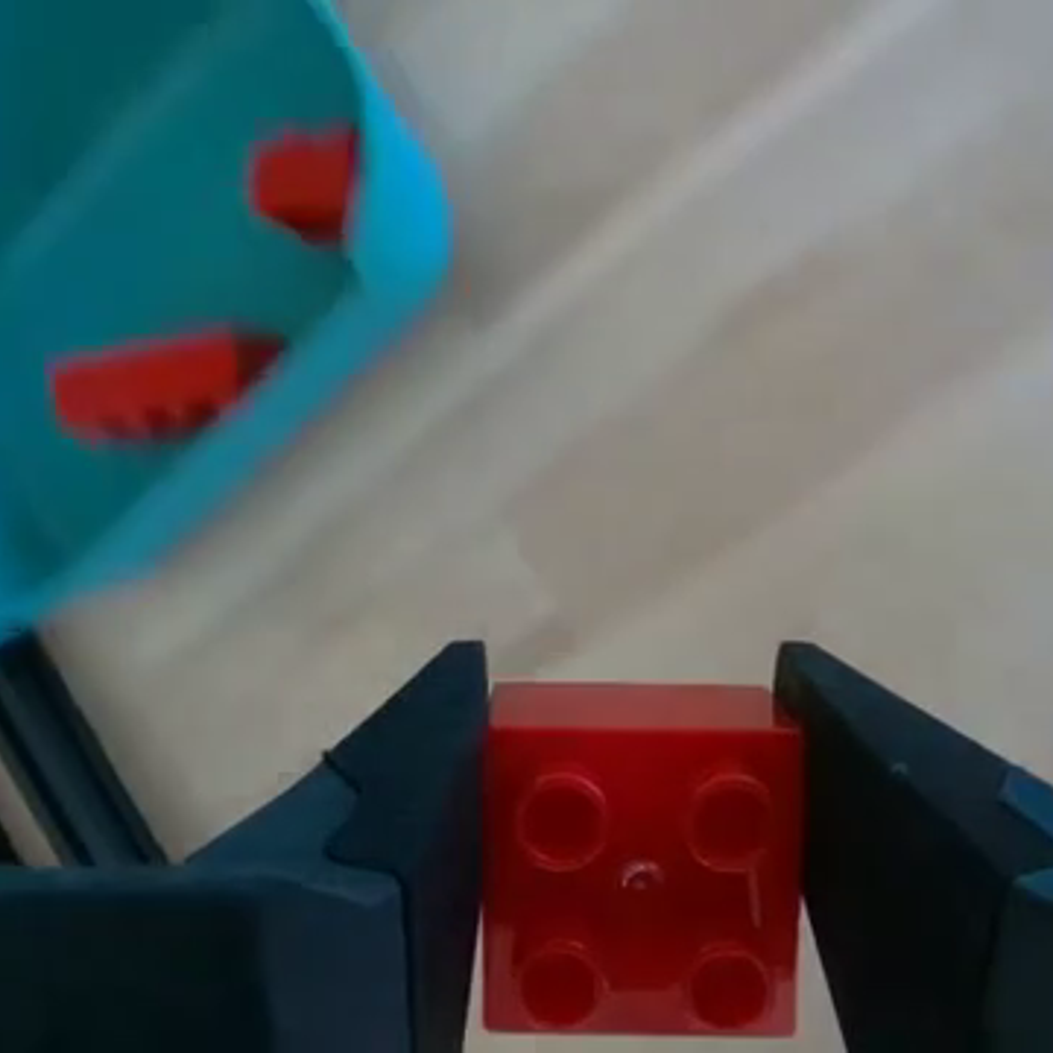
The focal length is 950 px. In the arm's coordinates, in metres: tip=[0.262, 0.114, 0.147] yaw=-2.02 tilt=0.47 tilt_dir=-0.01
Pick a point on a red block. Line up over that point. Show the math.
Red block: at (639, 861)
Spot straight below the gripper: (631, 701)
Gap right in the picture ≈ 0.003 m
Gap up in the picture ≈ -0.013 m
Picture right, in the arm's axes = (cos(yaw), sin(yaw)) = (cos(-2.02), sin(-2.02)) = (-0.434, -0.901)
Picture up, in the arm's axes = (-sin(yaw), cos(yaw)) = (0.901, -0.434)
Move = gap right * picture right + gap up * picture up = 0.003 * (-0.434, -0.901) + (-0.013) * (0.901, -0.434) = (-0.013, 0.003) m
Goal = tip + move = (0.262, 0.114) + (-0.013, 0.003) = (0.249, 0.117) m
Distance to move = sqrt((-0.013)^2 + 0.003^2) = 0.013 m
Lined up before moving (within 0.02 m)? 0.013 < 0.02, so yes
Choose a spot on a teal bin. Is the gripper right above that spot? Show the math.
Teal bin: at (42, 326)
Spot straight below the gripper: (631, 701)
Gap right in the picture ≈ -0.225 m
Gap up in the picture ≈ 0.108 m
Picture right, in the arm's axes = (cos(yaw), sin(yaw)) = (cos(-2.02), sin(-2.02)) = (-0.434, -0.901)
Picture up, in the arm's axes = (-sin(yaw), cos(yaw)) = (0.901, -0.434)
Move = gap right * picture right + gap up * picture up = -0.225 * (-0.434, -0.901) + 0.108 * (0.901, -0.434) = (0.195, 0.156) m
Goal = tip + move = (0.262, 0.114) + (0.195, 0.156) = (0.457, 0.270) m
Distance to move = sqrt(0.195^2 + 0.156^2) = 0.250 m
Lined up (within 0.02 m)? 0.250 >= 0.02, so no
